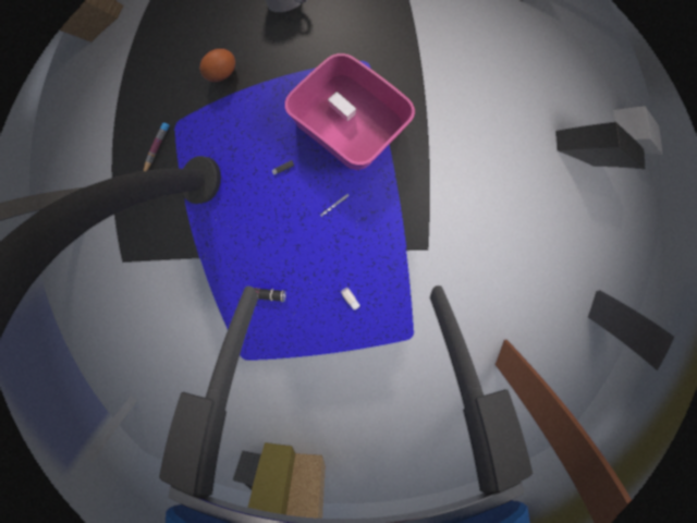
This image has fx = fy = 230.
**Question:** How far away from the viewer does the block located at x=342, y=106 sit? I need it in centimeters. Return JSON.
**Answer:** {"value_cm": 30}

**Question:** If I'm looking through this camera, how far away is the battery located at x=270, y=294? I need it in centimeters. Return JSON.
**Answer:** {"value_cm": 40}

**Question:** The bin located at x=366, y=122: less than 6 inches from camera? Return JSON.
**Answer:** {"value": false}

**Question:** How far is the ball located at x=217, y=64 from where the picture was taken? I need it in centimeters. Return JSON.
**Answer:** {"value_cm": 24}

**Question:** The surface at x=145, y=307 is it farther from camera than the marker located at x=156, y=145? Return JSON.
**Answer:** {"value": true}

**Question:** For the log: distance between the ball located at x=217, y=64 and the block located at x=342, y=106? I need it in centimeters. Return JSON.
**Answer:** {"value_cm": 24}

